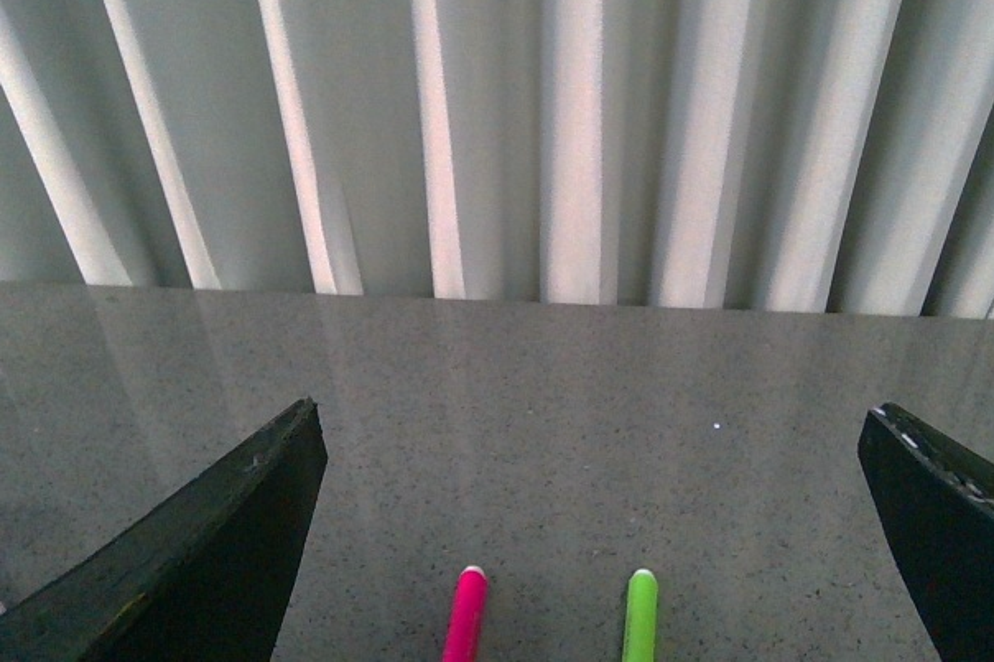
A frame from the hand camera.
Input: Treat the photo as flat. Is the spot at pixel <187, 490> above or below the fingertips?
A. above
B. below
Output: B.
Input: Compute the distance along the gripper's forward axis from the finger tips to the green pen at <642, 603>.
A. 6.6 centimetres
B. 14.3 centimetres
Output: B.
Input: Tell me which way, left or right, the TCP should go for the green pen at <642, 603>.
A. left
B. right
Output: B.
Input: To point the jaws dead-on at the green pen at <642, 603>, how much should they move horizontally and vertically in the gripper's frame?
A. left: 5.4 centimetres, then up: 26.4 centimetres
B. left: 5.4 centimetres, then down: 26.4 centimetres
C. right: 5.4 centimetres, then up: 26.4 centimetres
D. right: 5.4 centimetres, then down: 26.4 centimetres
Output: D.
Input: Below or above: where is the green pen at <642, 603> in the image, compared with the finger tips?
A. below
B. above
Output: A.
